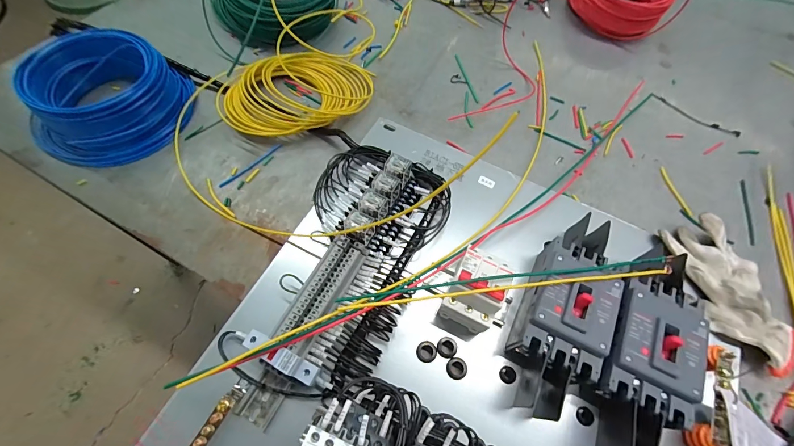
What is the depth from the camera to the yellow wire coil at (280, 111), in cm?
54.8
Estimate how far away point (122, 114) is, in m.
0.455
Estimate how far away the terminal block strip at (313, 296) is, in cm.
36.4
